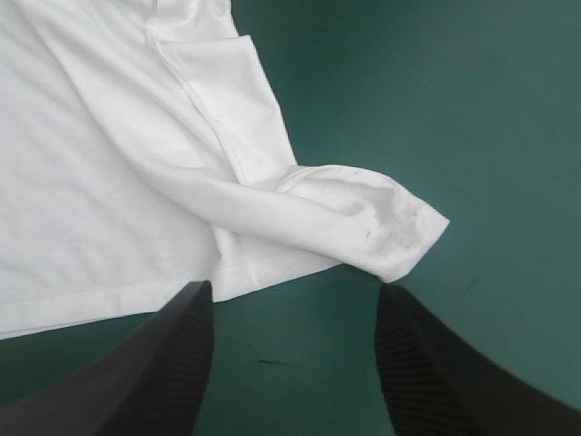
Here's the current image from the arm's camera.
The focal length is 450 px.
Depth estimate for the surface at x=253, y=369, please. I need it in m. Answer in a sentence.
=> From where the picture was taken, the surface at x=253, y=369 is about 0.303 meters away.
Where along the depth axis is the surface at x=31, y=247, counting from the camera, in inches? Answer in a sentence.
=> From the viewpoint of this photo, the surface at x=31, y=247 is 13.3 inches away.
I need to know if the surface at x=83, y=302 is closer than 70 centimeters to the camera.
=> yes
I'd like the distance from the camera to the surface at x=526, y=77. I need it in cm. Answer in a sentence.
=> The depth of the surface at x=526, y=77 is 31.0 centimeters.
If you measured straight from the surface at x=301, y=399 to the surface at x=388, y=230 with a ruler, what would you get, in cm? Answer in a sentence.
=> The surface at x=301, y=399 and the surface at x=388, y=230 are 12.5 centimeters apart.
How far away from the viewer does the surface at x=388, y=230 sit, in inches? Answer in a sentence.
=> The surface at x=388, y=230 sits 11.9 inches from the camera.
